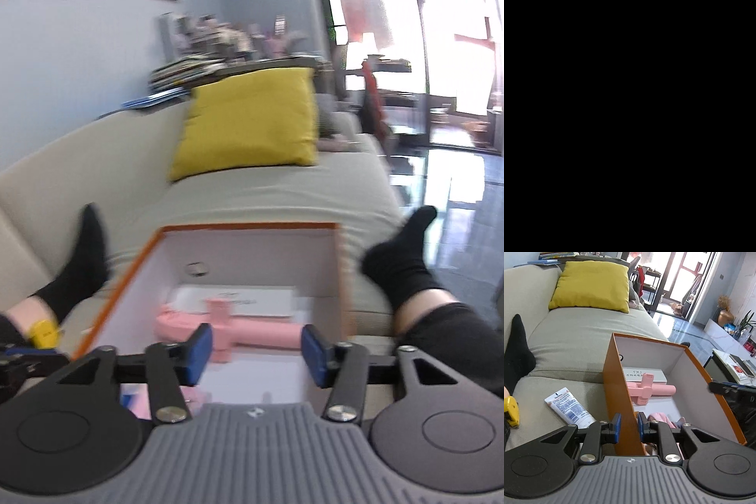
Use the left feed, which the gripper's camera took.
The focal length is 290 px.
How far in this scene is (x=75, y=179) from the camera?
0.55 metres

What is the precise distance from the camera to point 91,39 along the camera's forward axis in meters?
0.72

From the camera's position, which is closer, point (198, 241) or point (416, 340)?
point (416, 340)

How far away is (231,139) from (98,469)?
2.694ft

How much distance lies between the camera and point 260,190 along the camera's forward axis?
0.61 meters

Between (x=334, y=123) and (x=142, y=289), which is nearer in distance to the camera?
(x=142, y=289)

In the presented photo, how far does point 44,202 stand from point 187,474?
2.006 feet

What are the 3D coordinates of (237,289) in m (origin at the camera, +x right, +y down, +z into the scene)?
(-0.017, 0.046, 0.350)

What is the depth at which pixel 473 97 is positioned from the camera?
7.150 feet

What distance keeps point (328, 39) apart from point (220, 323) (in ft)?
7.43

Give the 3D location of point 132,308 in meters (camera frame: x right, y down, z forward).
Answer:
(-0.124, 0.058, 0.276)

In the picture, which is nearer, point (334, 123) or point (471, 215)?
point (334, 123)

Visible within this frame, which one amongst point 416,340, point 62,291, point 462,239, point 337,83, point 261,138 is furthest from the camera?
point 337,83

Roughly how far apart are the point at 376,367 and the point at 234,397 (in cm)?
22.0

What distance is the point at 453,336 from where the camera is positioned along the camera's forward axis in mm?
205

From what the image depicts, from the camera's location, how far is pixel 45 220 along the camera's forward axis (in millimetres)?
462

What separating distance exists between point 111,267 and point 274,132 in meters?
0.54

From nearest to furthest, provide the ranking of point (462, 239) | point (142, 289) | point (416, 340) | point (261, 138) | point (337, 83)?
point (416, 340) < point (142, 289) < point (261, 138) < point (462, 239) < point (337, 83)

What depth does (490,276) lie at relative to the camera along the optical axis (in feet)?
2.71

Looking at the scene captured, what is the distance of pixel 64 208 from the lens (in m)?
0.51

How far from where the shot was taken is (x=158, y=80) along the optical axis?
108.0cm

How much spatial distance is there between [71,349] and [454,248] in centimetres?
135.6

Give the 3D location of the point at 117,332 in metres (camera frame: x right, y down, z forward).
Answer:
(-0.131, 0.078, 0.249)
